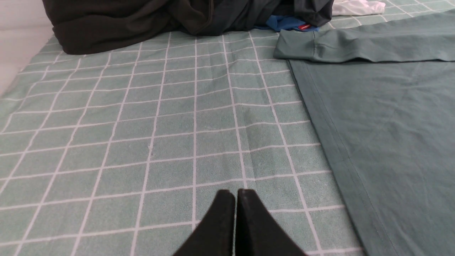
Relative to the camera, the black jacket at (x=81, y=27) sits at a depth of 53.5 cm.
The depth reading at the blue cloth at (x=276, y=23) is 55.5 cm.
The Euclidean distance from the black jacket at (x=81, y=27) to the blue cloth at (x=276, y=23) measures 32.7 cm.
